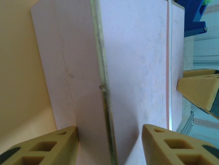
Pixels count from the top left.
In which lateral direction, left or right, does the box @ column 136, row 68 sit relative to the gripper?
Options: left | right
right
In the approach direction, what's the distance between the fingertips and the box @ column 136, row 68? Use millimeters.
12 millimeters
